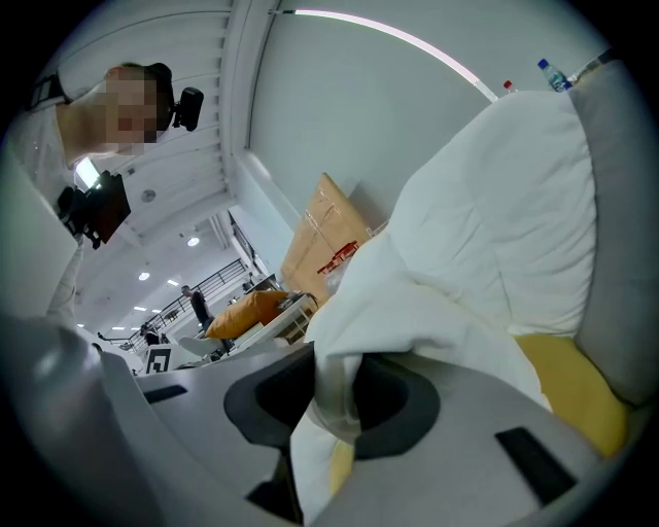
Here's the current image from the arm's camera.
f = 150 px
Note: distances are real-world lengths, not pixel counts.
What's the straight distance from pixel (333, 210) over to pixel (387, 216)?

0.402 meters

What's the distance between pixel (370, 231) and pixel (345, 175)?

0.540 meters

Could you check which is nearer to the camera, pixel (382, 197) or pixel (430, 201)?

Pixel (430, 201)

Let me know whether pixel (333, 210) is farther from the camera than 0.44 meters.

Yes

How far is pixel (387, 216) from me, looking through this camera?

1.073 meters

